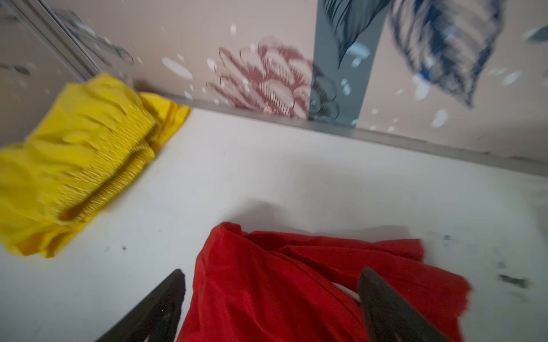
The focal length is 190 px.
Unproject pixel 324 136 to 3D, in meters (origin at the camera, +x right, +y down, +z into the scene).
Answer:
(0.088, -0.050, 0.325)

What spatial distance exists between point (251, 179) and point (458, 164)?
0.984 ft

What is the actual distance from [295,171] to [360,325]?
18.4cm

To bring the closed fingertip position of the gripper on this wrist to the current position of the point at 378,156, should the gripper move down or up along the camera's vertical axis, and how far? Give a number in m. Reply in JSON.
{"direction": "up", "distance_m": 0.068}

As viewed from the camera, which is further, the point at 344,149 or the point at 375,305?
the point at 344,149

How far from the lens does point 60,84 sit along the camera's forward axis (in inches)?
17.60

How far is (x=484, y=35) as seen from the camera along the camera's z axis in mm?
213

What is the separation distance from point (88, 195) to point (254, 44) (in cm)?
32.6

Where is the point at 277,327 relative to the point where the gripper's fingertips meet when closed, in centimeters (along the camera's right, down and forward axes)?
(0.4, 6.8, 5.8)

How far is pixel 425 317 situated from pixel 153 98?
47.9 centimetres

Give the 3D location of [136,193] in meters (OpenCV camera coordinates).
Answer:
(-0.217, 0.038, 0.305)

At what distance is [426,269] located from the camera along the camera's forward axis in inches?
7.19

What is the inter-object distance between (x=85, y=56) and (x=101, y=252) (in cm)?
45.4

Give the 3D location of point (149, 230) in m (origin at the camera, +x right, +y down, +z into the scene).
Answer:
(-0.175, 0.082, 0.271)

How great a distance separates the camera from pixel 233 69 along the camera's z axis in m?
0.353

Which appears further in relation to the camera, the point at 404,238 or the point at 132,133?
the point at 132,133

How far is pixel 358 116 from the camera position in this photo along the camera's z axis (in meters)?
0.335

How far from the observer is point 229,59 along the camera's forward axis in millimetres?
342

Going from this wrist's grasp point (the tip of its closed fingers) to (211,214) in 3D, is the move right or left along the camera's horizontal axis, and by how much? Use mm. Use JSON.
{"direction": "left", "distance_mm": 86}

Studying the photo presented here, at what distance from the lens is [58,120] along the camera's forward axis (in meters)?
0.351

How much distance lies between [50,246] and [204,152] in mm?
235

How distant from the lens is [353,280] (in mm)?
194

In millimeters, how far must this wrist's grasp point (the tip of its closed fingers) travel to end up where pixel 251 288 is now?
86

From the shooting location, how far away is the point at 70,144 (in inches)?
12.25

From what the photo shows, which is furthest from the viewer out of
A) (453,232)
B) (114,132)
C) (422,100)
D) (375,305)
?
(114,132)

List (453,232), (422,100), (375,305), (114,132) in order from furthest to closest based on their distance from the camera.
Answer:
(114,132)
(422,100)
(453,232)
(375,305)

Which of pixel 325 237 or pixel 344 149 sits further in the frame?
pixel 344 149
